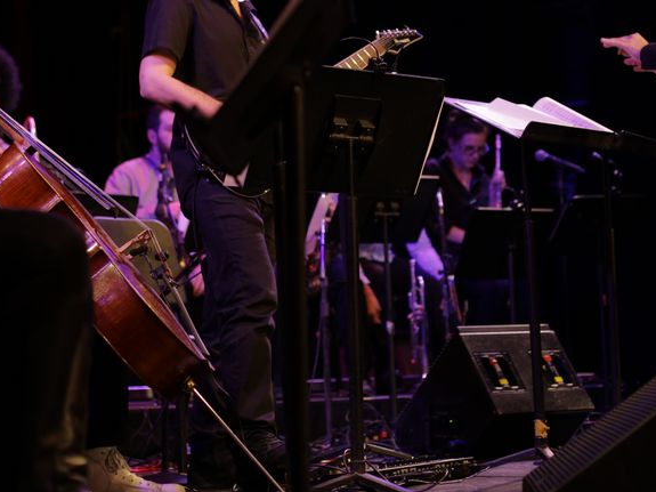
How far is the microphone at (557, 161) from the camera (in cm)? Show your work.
Edges: (533, 154), (584, 169)
Actual span across the line of sight ≈ 36.3 cm
Apparent span = √((584 - 533)² + (169 - 154)²) = 53 px
Focal length ≈ 1190 px
Distance = focal length · actual span / apparent span = 1190 · 36.3 / 53 = 815.0 cm
